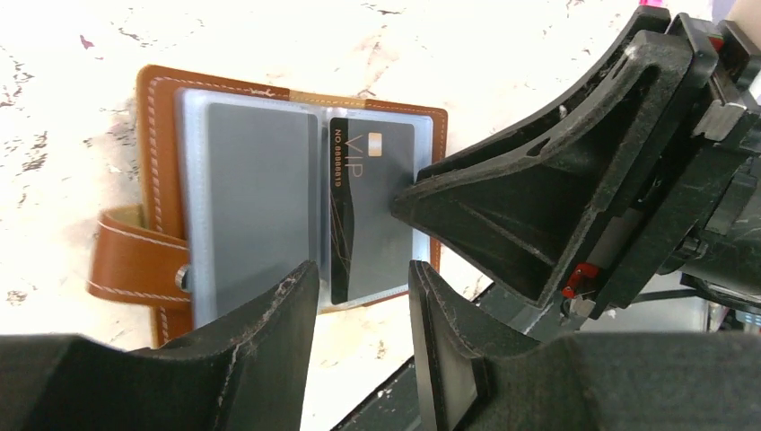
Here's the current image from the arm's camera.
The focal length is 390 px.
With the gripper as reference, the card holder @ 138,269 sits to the left.
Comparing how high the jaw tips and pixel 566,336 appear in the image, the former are higher.
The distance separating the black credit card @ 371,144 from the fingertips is 6.4 cm.
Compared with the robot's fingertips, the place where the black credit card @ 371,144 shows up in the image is higher.
